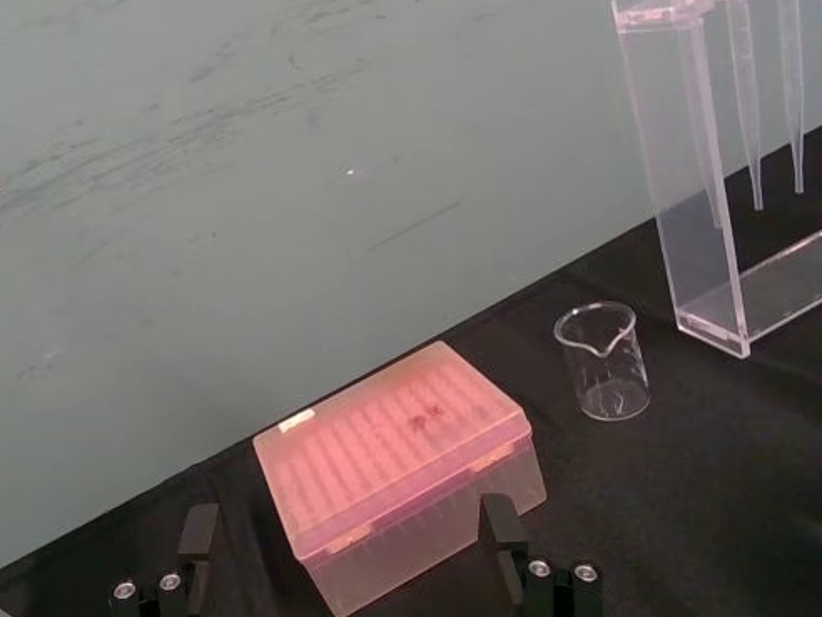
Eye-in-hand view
| the pink box grasp width | 117 mm |
| the pink box distance from lens | 301 mm |
